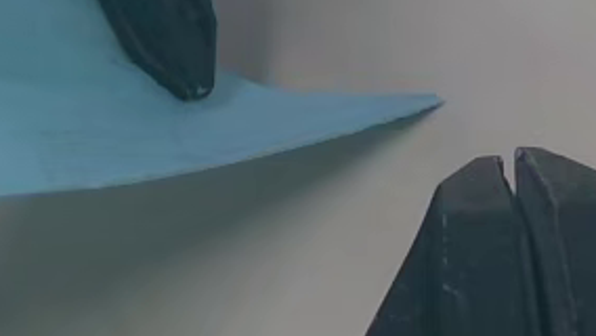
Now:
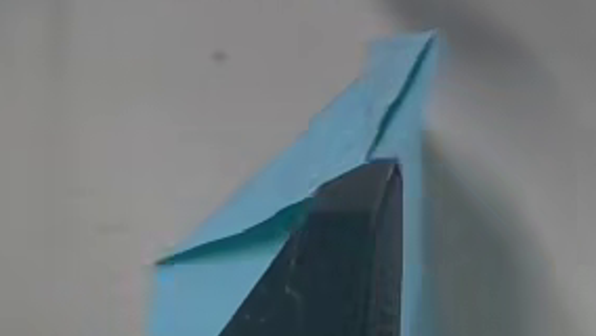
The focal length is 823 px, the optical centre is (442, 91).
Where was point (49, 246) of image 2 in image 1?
out of view
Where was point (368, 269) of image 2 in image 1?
on the gripper
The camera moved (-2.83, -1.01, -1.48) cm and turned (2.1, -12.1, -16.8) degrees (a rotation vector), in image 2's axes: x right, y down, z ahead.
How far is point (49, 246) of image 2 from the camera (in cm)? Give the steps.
In image 1: out of view, so can't triangulate
Depth ~ 21.6 cm
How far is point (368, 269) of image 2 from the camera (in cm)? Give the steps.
In image 1: it moves with the camera, so can't triangulate
Depth ~ 7.2 cm
